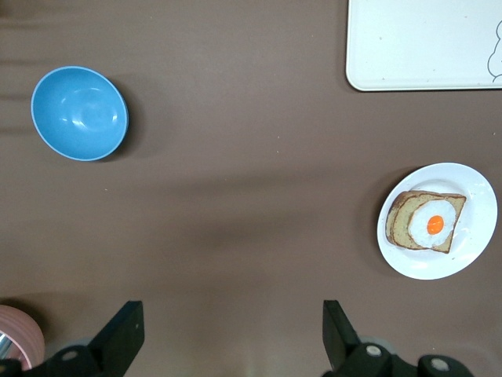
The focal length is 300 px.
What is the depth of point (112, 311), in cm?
57.9
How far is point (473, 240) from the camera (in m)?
0.57
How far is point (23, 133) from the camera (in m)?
0.49
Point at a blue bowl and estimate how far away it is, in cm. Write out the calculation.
Pixel: (79, 110)
Edges: (48, 144), (110, 82)
Span in pixels = sqrt((110 - 48)^2 + (144 - 82)^2) = 88 px
True span: about 13.2 cm
Distance from the camera = focal length * true span / span in pixels = 300 * 13.2 / 88 = 45.0 cm
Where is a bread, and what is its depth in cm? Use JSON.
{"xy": [409, 202], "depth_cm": 52.3}
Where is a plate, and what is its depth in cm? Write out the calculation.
Pixel: (447, 177)
Edges: (391, 266), (482, 176)
Span in pixels = sqrt((482 - 391)^2 + (266 - 176)^2) = 128 px
True span: about 22.5 cm
Distance from the camera = focal length * true span / span in pixels = 300 * 22.5 / 128 = 52.7 cm
